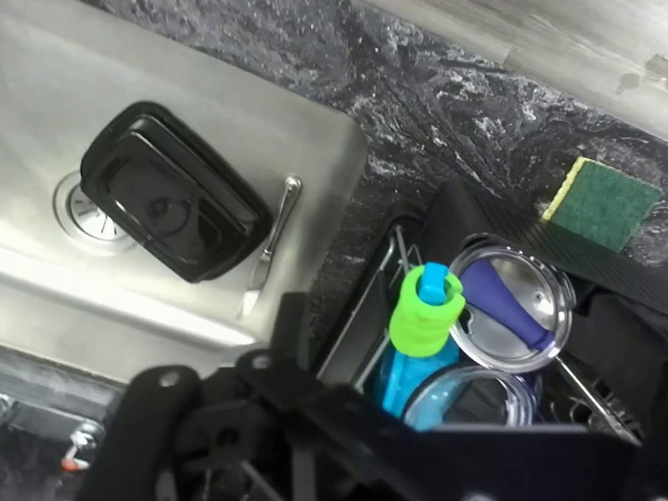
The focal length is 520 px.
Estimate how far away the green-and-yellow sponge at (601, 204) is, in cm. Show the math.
Physical size ≈ 8.5 cm
Edge pixels: (560, 187), (642, 222)
Size in the image = √((642 - 560)² + (222 - 187)²) = 89 px
Depth = focal length · physical size / size in the image = 520 · 8.5 / 89 = 49.7 cm
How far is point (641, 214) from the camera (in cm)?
47.9
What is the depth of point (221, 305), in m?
0.709
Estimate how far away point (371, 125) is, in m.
0.452
